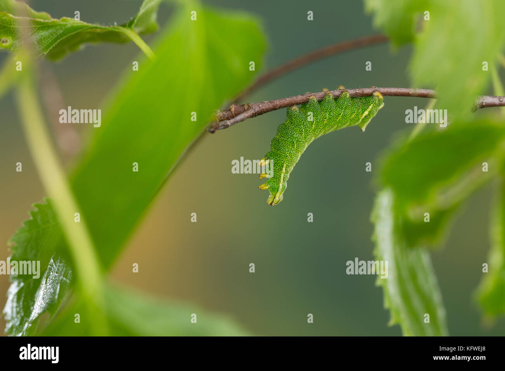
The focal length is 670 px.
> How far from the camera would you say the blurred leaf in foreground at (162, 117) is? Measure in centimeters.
13.2
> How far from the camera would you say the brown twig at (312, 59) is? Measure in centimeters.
20.2
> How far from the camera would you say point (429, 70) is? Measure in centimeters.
11.9
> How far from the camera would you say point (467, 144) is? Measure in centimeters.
13.4
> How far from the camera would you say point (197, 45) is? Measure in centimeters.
13.2
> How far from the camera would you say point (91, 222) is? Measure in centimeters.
13.1
